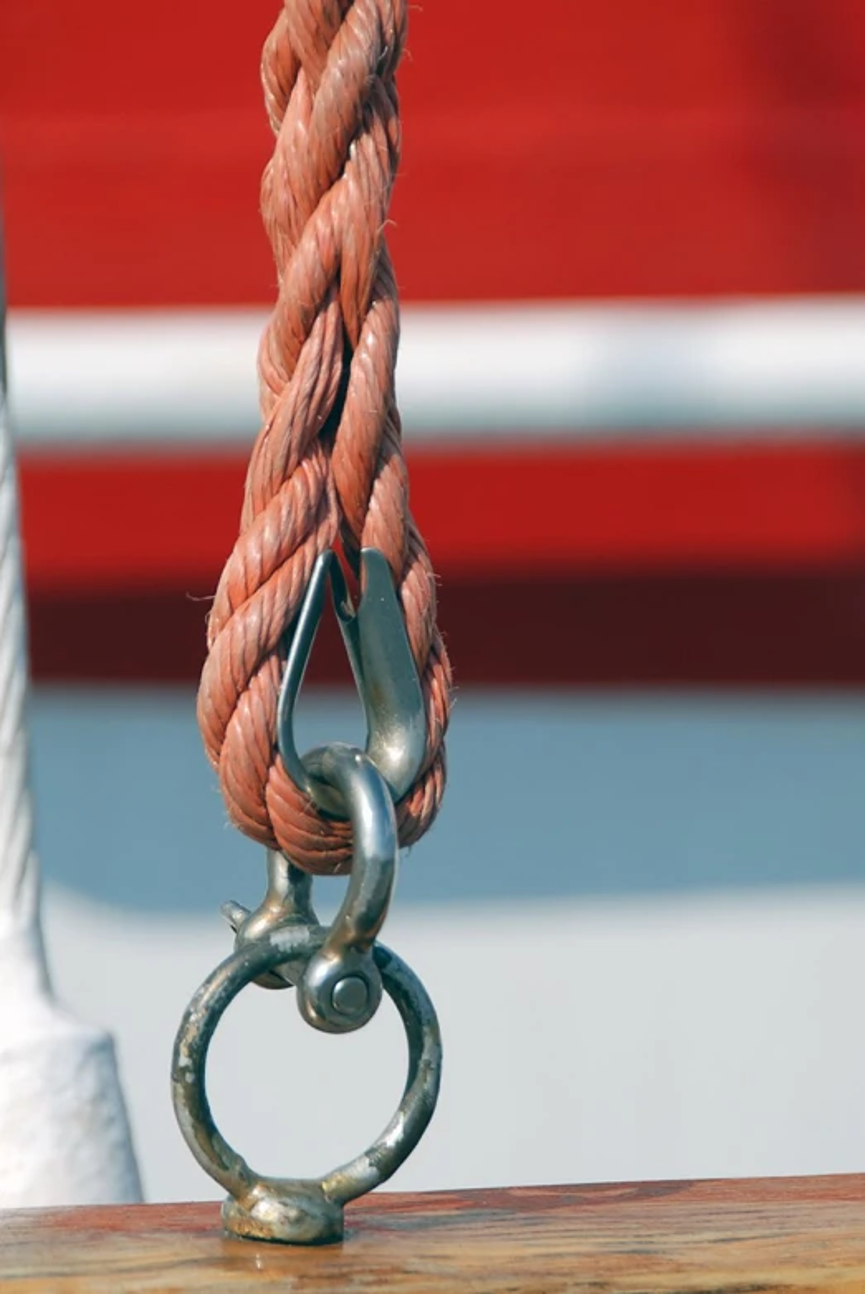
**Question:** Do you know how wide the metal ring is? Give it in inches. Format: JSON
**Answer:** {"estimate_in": 2.7}

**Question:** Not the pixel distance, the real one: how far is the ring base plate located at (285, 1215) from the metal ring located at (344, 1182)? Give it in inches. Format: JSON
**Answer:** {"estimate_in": 0.7}

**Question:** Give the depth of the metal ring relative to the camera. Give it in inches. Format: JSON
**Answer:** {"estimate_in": 27.2}

